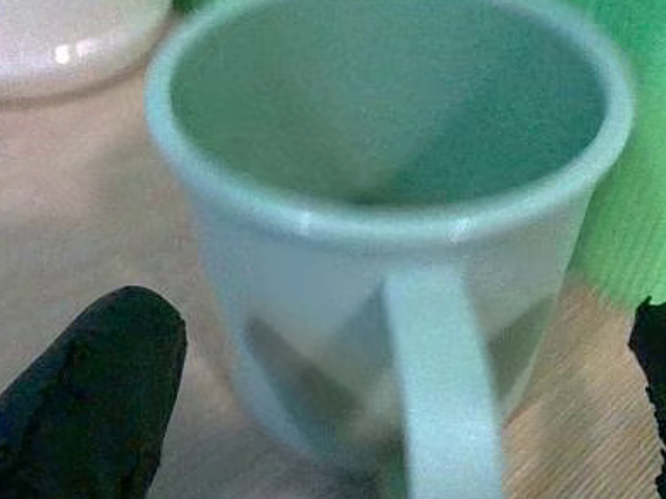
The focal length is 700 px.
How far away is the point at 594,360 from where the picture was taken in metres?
0.178

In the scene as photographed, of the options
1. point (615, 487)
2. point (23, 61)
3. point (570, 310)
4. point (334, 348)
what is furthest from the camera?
point (23, 61)

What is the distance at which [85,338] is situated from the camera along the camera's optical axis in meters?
0.082

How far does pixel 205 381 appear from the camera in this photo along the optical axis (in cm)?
17.9

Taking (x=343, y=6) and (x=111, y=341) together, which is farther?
(x=343, y=6)

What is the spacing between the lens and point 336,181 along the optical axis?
0.183 meters

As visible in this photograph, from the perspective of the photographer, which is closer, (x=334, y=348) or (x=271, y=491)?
(x=334, y=348)

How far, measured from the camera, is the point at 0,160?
0.823 ft

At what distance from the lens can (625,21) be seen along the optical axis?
143 mm

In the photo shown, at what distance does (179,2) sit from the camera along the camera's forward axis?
0.968ft

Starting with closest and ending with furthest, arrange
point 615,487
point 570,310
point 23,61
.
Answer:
point 615,487
point 570,310
point 23,61

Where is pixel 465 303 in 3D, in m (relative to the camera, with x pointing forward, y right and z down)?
(0.105, 0.020, 0.008)

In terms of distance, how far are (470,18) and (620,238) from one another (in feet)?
0.219

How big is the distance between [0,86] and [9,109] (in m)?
0.014

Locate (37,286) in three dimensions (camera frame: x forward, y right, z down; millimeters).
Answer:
(208, -87, 11)

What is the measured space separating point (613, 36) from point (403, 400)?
0.097m

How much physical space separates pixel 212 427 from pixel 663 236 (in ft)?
0.384

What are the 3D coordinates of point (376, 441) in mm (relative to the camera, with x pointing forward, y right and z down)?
(149, 9, 41)

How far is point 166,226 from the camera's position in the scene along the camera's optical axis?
226mm

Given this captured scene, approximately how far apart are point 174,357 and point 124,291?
0.038ft

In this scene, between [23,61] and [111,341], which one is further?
[23,61]

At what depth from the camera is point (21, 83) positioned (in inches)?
10.24

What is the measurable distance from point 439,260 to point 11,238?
0.540 ft
